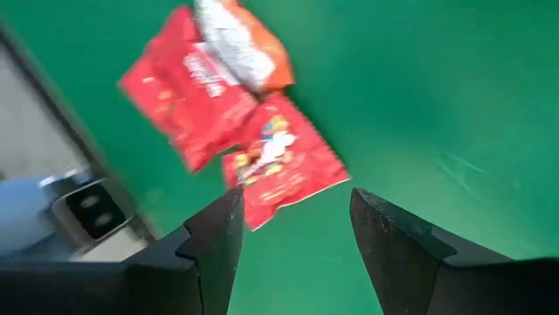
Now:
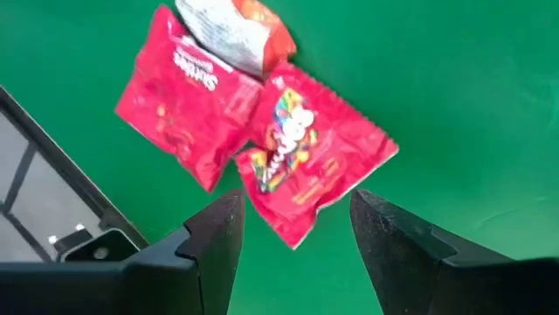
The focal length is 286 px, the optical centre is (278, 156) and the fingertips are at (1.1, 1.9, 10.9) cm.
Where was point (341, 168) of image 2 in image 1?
[304, 181]
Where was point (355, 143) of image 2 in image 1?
[319, 166]
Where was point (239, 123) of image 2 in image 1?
[232, 129]
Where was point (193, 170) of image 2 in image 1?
[182, 152]
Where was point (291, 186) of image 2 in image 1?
[263, 186]
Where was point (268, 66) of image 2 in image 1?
[266, 91]
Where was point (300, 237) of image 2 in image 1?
[260, 223]
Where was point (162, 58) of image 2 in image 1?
[174, 54]
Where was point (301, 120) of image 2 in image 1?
[283, 141]
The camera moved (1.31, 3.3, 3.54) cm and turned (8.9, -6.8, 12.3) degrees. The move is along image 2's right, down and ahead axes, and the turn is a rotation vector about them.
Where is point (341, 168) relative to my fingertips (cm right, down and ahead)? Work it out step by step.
In image 1: (304, 181)
Lens distortion: small
Corrected for the turn = (304, 181) rotated by (-8.9, 6.8, -12.3) degrees = (350, 217)
Parallax in y = 217 - 168 = 49 px
Pixels from centre = 217 - 156 = 61 px
Depth = (focal length * move down - pixels from centre * move ahead) / parallax = (286 * 3.3 - 61 * 3.54) / 49 = (943.8 - 215.94) / 49 = 727.86 / 49 = 14.9 cm
Right of the camera = (x - centre x) * depth / focal length = (341 - 278) * 14.9 / 286 = 3.3 cm
Down from the camera = (y - centre y) * depth / focal length = (168 - 156) * 14.9 / 286 = 0.6 cm
From the fingertips = (right, down, depth) - fingertips = (3.3, 0.6, 14.9) - (1.1, 1.9, 10.9) = (2.2, -1.3, 4.0) cm
Between the fingers? no
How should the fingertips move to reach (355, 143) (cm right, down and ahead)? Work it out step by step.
In image 1: (319, 166)
Lens distortion: small
Corrected for the turn = (319, 166) rotated by (-8.9, 6.8, -12.3) degrees = (361, 198)
Parallax in y = 198 - 143 = 55 px
Pixels from centre = 198 - 156 = 42 px
Depth = (focal length * move down - pixels from centre * move ahead) / parallax = (286 * 3.3 - 42 * 3.54) / 55 = (943.8 - 148.68) / 55 = 795.12 / 55 = 14.5 cm
Right of the camera = (x - centre x) * depth / focal length = (355 - 278) * 14.5 / 286 = 3.9 cm
Down from the camera = (y - centre y) * depth / focal length = (143 - 156) * 14.5 / 286 = -0.7 cm
From the fingertips = (right, down, depth) - fingertips = (3.9, -0.7, 14.5) - (1.1, 1.9, 10.9) = (2.8, -2.6, 3.6) cm
Between the fingers? no
